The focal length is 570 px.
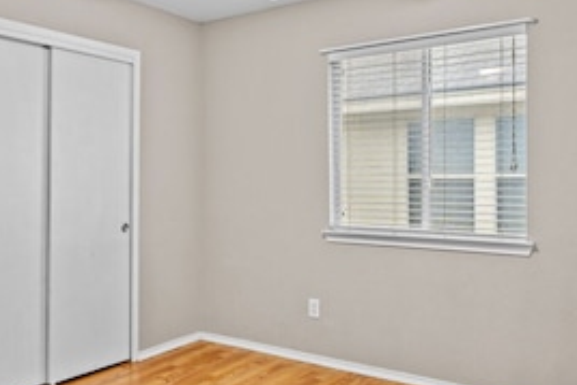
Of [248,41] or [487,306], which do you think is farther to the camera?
[248,41]

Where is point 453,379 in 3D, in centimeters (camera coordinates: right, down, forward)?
(96, 110, 341)

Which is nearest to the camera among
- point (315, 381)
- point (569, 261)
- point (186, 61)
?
point (569, 261)

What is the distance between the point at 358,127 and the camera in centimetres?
381

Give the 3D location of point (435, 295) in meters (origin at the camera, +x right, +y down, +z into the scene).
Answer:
(0.87, 0.62, 3.45)

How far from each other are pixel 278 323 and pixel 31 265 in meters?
1.73

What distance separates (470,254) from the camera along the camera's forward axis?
3334 mm

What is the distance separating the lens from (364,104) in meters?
3.77

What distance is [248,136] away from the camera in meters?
4.22

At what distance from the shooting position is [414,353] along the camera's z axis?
3537mm

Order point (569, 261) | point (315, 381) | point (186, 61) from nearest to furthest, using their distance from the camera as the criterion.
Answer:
point (569, 261) < point (315, 381) < point (186, 61)

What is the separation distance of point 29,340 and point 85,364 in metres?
0.44

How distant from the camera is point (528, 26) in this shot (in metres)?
3.13

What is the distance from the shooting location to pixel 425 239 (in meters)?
3.49

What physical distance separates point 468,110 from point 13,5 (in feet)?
8.80

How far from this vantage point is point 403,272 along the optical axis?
3577 millimetres

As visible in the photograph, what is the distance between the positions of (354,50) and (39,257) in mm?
2373

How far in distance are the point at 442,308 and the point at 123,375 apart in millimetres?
2056

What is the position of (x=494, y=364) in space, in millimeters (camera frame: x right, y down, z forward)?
(1148, 968, 3263)

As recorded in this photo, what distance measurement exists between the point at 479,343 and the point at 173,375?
1.89 metres

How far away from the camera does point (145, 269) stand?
13.2ft

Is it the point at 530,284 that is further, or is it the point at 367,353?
the point at 367,353

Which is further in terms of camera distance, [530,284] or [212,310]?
[212,310]
